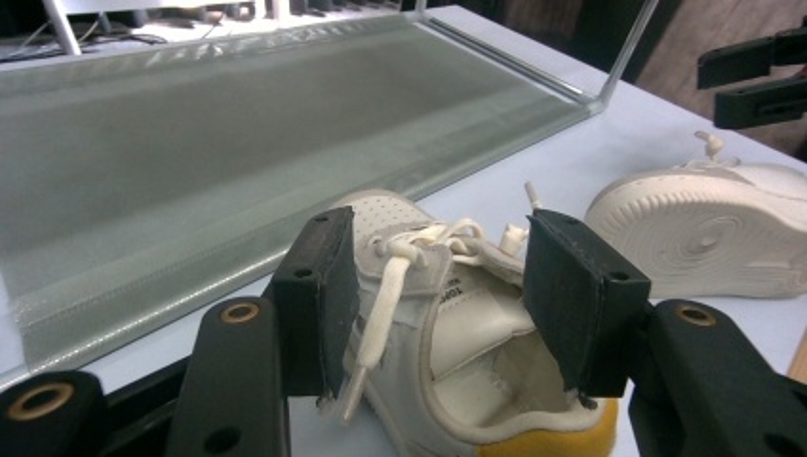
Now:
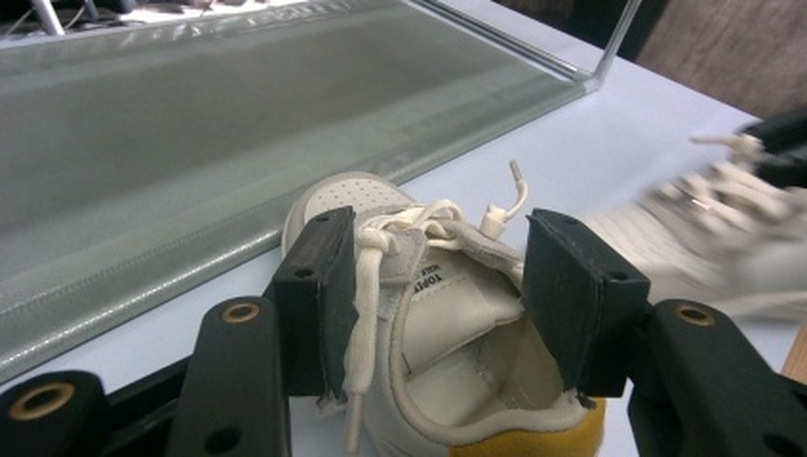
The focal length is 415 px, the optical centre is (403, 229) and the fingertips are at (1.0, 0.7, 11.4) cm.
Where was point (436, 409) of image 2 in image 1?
[459, 413]
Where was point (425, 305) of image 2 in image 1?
[447, 316]
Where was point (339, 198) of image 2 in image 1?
[362, 215]
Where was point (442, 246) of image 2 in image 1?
[464, 262]
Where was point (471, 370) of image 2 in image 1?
[486, 379]
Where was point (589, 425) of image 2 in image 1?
[603, 427]
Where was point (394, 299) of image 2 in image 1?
[423, 310]
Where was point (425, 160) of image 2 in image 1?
[439, 178]
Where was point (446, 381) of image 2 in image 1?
[464, 389]
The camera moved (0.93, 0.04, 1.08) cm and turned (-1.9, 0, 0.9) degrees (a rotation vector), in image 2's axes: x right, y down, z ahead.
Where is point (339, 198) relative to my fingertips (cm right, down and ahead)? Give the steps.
Same point in image 1: (362, 215)
Lens distortion: small
Without the rotation = (362, 215) rotated by (1.9, 0, -0.9) degrees = (362, 202)
Parallax in x = 362 − 339 = 23 px
Pixels from centre = 362 − 403 = -41 px
Depth = (focal length × move right − pixels from centre × move ahead) / parallax = (415 × 0.93 − (-41) × 1.08) / 23 = (385.95 − (-44.28)) / 23 = 430.23 / 23 = 18.7 cm
Right of the camera = (x − centre x) × depth / focal length = (339 − 403) × 18.7 / 415 = -2.9 cm
Down from the camera = (y − centre y) × depth / focal length = (198 − 229) × 18.7 / 415 = -1.4 cm
From the fingertips = (right, down, depth) − fingertips = (-2.9, -1.4, 18.7) − (1.0, 0.7, 11.4) = (-3.9, -2.1, 7.3) cm
Between the fingers? no
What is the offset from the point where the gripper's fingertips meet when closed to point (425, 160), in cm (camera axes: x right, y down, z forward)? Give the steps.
Same point in image 1: (439, 178)
Lens distortion: small
Without the rotation = (439, 178) rotated by (1.9, 0, -0.9) degrees = (438, 163)
Parallax in x = 438 − 425 = 13 px
Pixels from centre = 438 − 403 = 35 px
Depth = (focal length × move right − pixels from centre × move ahead) / parallax = (415 × 0.93 − 35 × 1.08) / 13 = (385.95 − 37.8) / 13 = 348.15 / 13 = 26.8 cm
Right of the camera = (x − centre x) × depth / focal length = (425 − 403) × 26.8 / 415 = 1.4 cm
Down from the camera = (y − centre y) × depth / focal length = (160 − 229) × 26.8 / 415 = -4.5 cm
From the fingertips = (right, down, depth) − fingertips = (1.4, -4.5, 26.8) − (1.0, 0.7, 11.4) = (0.4, -5.2, 15.4) cm
Between the fingers? no
